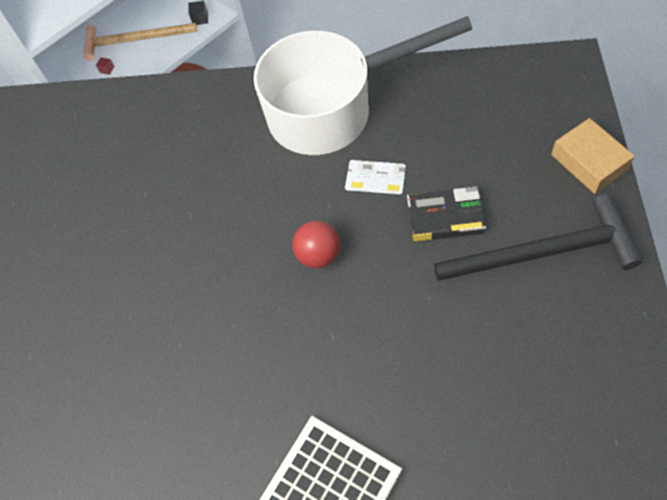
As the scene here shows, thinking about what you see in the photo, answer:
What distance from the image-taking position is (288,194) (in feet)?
3.498

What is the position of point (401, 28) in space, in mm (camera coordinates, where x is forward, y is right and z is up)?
(2307, 226, 733)

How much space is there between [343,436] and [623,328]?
39.6 cm

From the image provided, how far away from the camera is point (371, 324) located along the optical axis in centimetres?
95.2

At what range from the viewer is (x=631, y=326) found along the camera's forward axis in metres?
0.913

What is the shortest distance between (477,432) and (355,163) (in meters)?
0.445

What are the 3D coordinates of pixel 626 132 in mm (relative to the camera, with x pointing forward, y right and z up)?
(2025, 862, 344)

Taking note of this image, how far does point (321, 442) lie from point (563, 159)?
21.38 inches

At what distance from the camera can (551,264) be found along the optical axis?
96.8 centimetres

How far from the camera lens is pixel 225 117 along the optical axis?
115.0 centimetres

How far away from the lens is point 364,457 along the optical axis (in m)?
0.855

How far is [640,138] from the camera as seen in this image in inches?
79.21

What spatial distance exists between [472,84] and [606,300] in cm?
41.7

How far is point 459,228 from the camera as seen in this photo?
985mm

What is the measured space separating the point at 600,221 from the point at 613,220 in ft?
0.077

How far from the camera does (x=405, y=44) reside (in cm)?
104.5

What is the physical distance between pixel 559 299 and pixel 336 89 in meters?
0.496

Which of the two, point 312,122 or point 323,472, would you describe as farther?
point 312,122

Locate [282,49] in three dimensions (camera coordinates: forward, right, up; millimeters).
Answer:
(1103, -79, 316)

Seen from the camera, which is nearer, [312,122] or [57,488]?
[57,488]
